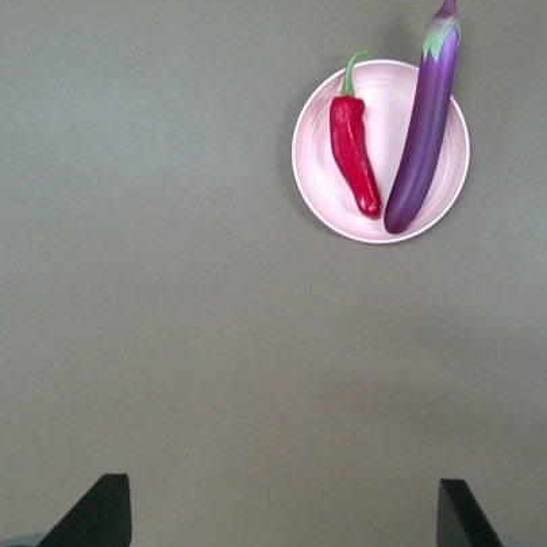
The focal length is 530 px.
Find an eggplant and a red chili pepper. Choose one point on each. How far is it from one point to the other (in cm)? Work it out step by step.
Eggplant: at (426, 133), depth ≈ 54.3 cm
Red chili pepper: at (347, 108), depth ≈ 55.5 cm
Offset in the image plane ≈ 8.6 cm
Depth offset = 55.5 − 54.3 = 1.2 cm
Straight-line distance = √(offset in the image plane² + depth offset²) = √(8.6² + 1.2²) = 8.7 cm
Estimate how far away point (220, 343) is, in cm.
63.9
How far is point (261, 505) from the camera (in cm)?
67.8
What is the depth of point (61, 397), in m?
0.647
